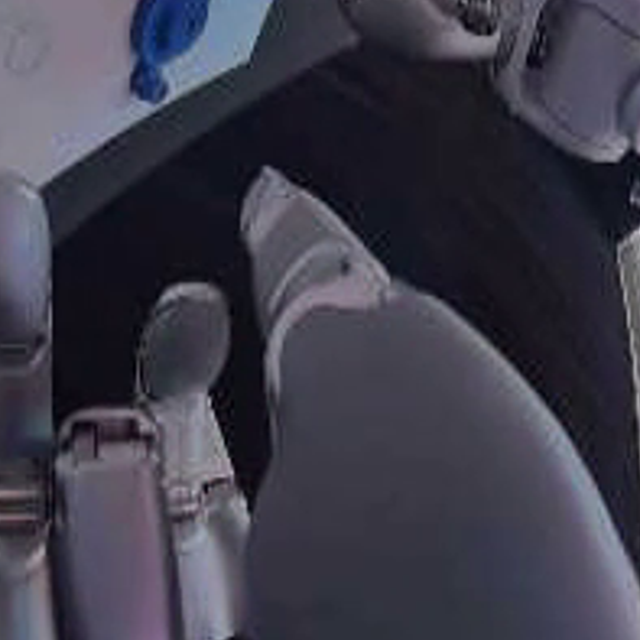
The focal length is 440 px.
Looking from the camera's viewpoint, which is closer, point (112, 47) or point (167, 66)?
point (112, 47)

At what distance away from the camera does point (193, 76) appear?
0.33 meters

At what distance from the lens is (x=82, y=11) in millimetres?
180

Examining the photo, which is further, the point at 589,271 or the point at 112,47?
the point at 589,271

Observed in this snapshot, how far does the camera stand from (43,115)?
0.657 ft

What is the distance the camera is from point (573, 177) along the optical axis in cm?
240.7

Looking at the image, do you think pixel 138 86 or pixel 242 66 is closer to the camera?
pixel 138 86

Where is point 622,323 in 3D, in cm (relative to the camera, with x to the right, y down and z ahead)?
(155.3, -3.0, 196.1)

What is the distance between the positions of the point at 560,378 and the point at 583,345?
30.3cm

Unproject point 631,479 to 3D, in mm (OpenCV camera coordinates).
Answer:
(1216, 452, 1400)

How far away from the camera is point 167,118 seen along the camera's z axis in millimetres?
356

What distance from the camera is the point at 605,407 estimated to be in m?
1.52

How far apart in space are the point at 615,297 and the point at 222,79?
2.35m

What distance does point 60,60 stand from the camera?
18.8 cm

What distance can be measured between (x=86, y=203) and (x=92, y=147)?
0.07m

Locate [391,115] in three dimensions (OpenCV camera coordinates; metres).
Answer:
(0.263, -0.606, 1.557)

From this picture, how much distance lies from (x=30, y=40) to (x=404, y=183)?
52.01 inches

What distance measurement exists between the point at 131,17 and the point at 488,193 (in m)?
1.69

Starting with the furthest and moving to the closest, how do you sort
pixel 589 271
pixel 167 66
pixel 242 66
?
1. pixel 589 271
2. pixel 242 66
3. pixel 167 66

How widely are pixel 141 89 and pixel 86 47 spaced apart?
0.06m

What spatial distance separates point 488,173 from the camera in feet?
5.80

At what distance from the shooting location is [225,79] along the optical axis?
40.7 cm

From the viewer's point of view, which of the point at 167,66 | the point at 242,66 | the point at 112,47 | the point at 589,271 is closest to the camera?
the point at 112,47
